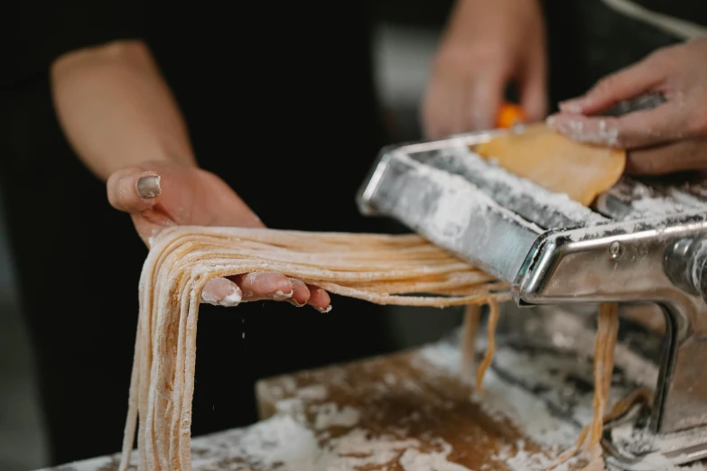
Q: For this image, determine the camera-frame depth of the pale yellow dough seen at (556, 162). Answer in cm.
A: ~68.4 cm.
